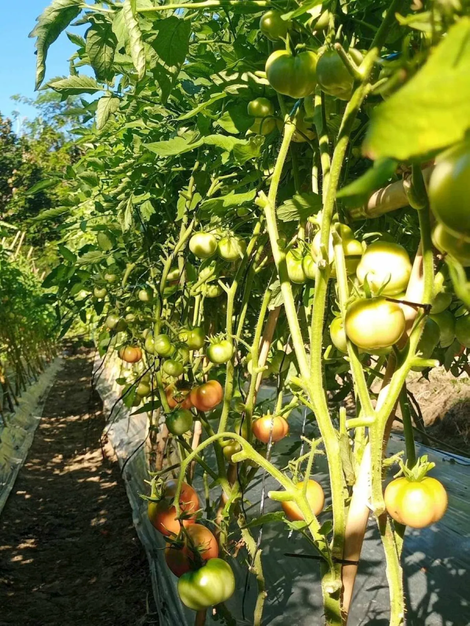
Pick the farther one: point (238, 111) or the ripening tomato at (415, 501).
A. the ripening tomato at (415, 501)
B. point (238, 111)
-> B
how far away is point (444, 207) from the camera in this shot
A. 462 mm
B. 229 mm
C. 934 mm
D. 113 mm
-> A
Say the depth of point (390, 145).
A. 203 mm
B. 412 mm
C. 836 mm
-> B
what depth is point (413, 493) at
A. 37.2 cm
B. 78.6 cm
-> B
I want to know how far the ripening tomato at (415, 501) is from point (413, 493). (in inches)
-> 0.3 in
